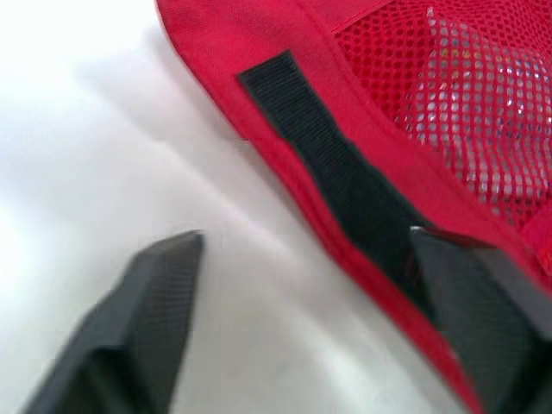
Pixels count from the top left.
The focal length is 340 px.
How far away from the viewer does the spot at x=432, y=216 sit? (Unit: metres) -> 0.114 metres.
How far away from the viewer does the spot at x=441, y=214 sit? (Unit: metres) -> 0.115 metres.
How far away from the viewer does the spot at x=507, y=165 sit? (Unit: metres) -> 0.128 metres.
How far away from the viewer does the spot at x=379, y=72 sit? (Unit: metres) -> 0.126 metres.
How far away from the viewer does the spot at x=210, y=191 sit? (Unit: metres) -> 0.105 metres.
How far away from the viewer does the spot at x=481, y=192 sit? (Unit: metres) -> 0.123 metres.
